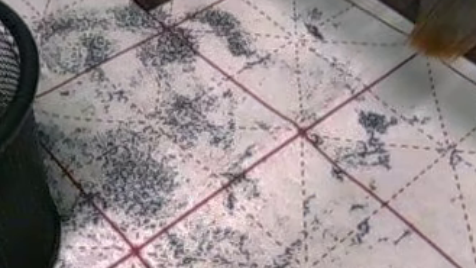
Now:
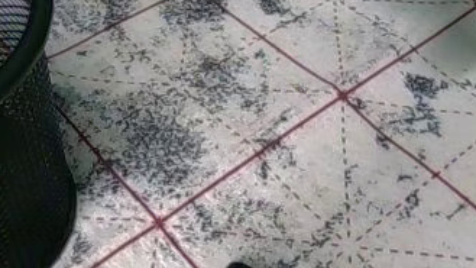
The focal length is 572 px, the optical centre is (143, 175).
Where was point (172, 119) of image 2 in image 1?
[148, 155]
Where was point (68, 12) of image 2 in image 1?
[52, 54]
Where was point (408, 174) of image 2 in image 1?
[360, 204]
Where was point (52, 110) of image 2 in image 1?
[38, 150]
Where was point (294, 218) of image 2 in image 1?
[258, 244]
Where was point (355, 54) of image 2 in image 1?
[314, 93]
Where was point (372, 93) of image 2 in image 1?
[329, 129]
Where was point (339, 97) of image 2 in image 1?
[298, 134]
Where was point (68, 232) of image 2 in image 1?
[53, 260]
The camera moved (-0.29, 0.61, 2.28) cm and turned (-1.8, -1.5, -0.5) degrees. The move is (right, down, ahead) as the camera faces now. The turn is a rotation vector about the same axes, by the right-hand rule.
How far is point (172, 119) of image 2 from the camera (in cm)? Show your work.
Match in image 1: (148, 155)
Lens distortion: small
Corrected for the turn = (148, 155) rotated by (1.8, 1.5, 0.5) degrees = (163, 137)
Disparity in y = 137 - 119 = 18 px
Pixels from centre = 137 - 175 = -38 px
Depth = (focal length * move down - pixels from centre * move ahead) / disparity = (572 * 0.61 - (-38) * 2.28) / 18 = (348.92 - (-86.64)) / 18 = 435.56 / 18 = 24.2 cm
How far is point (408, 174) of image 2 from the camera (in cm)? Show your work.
Match in image 1: (360, 204)
Lens distortion: small
Corrected for the turn = (360, 204) rotated by (1.8, 1.5, 0.5) degrees = (377, 188)
Disparity in x = 377 - 408 = -31 px
Pixels from centre = 377 - 143 = 234 px
Depth = (focal length * move right - pixels from centre * move ahead) / disparity = (572 * (-0.29) - 234 * 2.28) / (-31) = (-165.88 - 533.52) / (-31) = -699.4 / (-31) = 22.6 cm
